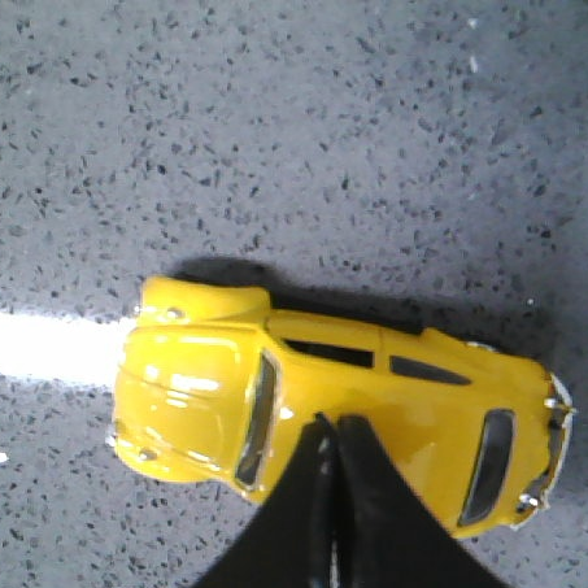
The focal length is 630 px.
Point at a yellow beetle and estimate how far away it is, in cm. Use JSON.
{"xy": [225, 373], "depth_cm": 13.1}
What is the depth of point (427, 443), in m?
0.127
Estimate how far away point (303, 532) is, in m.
0.079
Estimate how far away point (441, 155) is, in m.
0.157
